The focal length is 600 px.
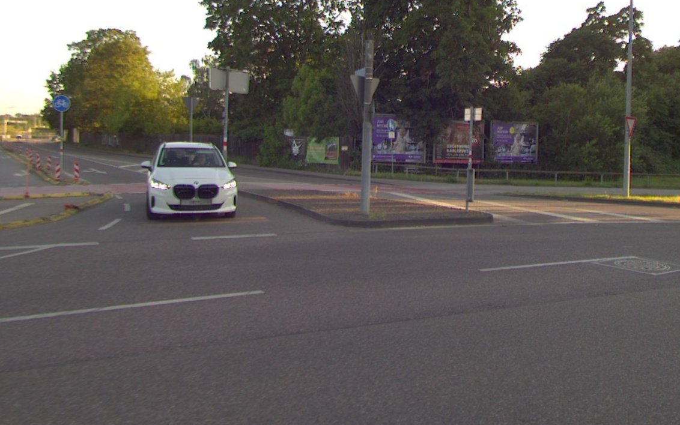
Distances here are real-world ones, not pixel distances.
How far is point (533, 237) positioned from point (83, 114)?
217 feet

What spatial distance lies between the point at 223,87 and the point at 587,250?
15.8m

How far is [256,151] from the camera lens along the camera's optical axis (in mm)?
42468

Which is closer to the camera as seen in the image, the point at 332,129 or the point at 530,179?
the point at 530,179

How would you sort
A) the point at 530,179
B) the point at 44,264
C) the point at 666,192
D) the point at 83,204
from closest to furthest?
the point at 44,264, the point at 83,204, the point at 666,192, the point at 530,179

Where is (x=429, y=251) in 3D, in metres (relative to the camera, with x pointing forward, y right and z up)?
(9.03, 1.37, -0.56)

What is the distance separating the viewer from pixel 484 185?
2620 centimetres

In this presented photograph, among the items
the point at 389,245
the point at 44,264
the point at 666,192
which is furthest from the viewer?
the point at 666,192

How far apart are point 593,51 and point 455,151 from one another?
20100mm

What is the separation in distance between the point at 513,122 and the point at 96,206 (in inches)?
1124

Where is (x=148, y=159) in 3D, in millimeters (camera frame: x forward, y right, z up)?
(13404, -4205, 1153)

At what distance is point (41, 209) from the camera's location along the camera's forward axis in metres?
13.9

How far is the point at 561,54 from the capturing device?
49029mm

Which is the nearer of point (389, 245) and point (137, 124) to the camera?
point (389, 245)

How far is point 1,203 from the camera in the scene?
15.2 metres

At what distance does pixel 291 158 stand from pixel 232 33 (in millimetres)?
19479

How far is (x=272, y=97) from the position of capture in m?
54.2

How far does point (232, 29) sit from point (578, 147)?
2872 cm

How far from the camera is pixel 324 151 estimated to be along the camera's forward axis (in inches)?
1398

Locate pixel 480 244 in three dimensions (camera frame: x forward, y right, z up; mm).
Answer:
(9809, 2327, -498)

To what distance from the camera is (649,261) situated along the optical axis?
8.27 metres

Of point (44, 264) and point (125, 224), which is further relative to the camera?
point (125, 224)

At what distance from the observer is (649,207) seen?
17.8 metres
